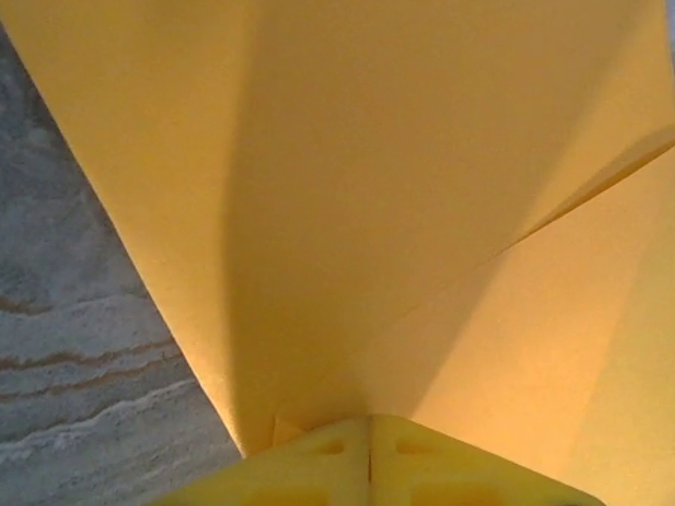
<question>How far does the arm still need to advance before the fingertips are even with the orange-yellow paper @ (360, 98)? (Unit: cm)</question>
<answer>1.3 cm along the approach axis.</answer>
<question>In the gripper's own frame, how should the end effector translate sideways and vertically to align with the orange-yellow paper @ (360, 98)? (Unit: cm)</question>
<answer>Move 0.1 cm to the left and 5.2 cm up.</answer>
